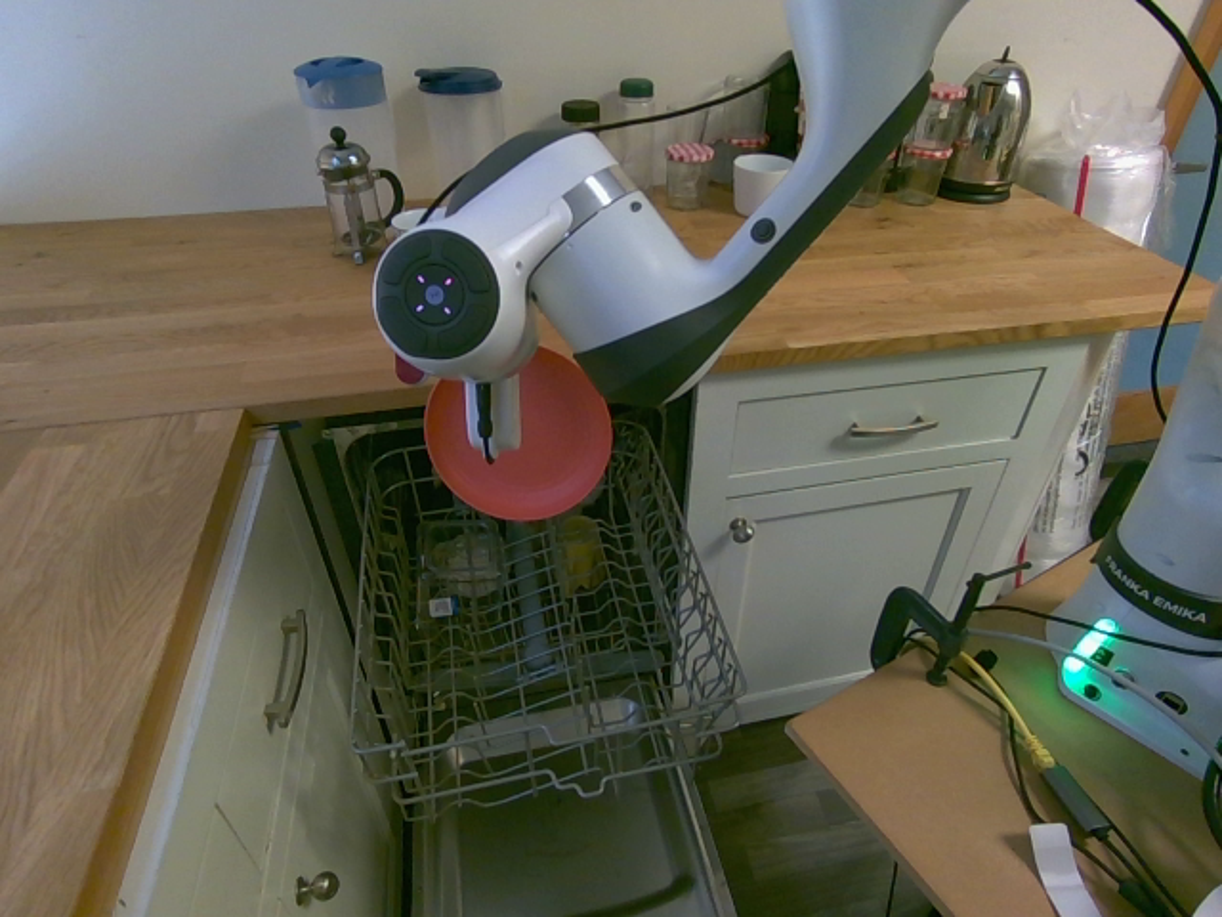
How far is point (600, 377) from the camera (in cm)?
46.6
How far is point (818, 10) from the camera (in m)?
0.383
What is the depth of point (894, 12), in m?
0.372
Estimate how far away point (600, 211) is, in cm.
43.7
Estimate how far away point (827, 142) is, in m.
0.404
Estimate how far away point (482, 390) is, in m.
0.567
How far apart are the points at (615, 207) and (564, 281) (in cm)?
5.3
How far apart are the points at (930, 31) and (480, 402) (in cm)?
36.5
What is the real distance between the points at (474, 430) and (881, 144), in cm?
33.5
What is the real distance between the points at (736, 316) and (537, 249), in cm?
12.4
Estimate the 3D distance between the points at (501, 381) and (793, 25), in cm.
31.0
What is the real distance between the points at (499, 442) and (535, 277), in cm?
17.7
